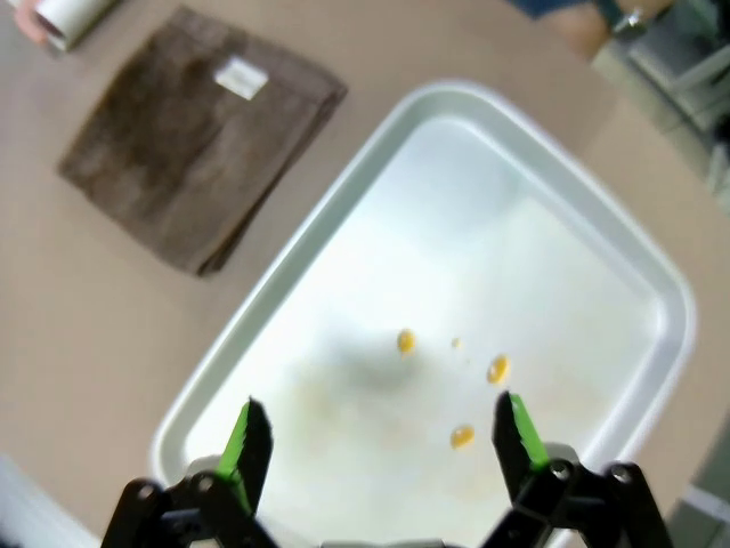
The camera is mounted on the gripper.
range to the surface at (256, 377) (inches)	10.1
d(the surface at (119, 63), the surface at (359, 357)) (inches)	11.7
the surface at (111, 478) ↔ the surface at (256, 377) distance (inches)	5.9
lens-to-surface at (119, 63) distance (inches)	10.3
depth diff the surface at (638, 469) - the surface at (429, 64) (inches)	-8.0
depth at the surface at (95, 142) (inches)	9.7
